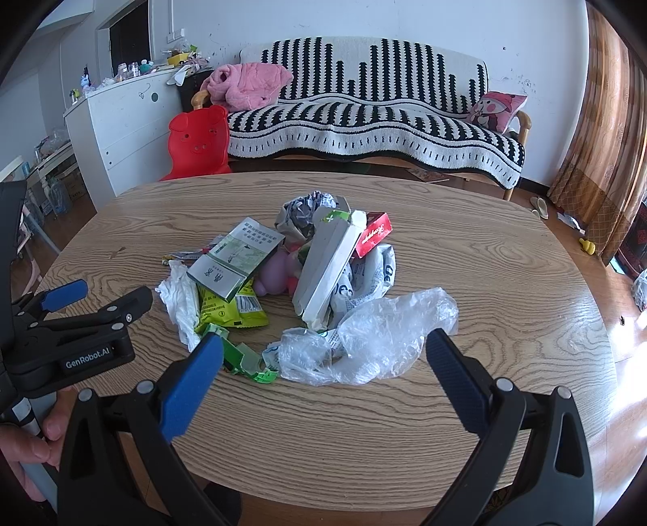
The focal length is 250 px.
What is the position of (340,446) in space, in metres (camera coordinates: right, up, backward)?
(0.012, -0.150, -0.169)

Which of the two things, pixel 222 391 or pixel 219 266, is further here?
pixel 219 266

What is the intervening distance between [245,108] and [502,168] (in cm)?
126.0

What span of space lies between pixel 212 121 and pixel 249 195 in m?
0.799

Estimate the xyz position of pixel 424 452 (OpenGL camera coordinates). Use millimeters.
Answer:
(84, -160, -159)

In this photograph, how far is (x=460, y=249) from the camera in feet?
1.115

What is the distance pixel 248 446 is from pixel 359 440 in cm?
9.5

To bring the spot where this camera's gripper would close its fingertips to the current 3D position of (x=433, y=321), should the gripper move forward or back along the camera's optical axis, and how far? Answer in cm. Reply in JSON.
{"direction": "forward", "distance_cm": 5.7}

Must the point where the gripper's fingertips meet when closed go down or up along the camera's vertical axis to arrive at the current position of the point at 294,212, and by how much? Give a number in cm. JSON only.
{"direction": "up", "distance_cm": 9.7}

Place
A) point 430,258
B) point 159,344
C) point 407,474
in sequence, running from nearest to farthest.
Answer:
point 407,474, point 159,344, point 430,258

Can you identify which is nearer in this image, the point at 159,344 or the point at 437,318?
the point at 437,318

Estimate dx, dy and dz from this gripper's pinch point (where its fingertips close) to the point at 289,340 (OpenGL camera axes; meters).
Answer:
(-0.030, -0.021, -0.057)

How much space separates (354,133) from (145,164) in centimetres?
129.6

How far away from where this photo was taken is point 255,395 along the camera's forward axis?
0.201 metres

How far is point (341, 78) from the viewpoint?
1.176 m

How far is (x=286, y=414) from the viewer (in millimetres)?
190

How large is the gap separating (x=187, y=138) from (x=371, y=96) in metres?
1.033

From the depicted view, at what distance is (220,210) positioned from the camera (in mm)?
421

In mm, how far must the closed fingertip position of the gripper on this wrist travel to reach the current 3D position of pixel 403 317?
89

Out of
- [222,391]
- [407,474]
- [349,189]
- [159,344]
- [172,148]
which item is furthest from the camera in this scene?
[172,148]

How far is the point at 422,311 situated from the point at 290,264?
14.4 cm

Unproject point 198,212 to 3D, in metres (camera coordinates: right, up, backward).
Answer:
(-0.242, 0.101, -0.422)

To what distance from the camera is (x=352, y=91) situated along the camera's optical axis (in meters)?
1.206

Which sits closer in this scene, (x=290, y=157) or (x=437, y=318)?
(x=437, y=318)

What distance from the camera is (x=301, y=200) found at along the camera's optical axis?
0.279 meters

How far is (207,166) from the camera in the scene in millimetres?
996

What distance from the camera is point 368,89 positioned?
1.184 meters
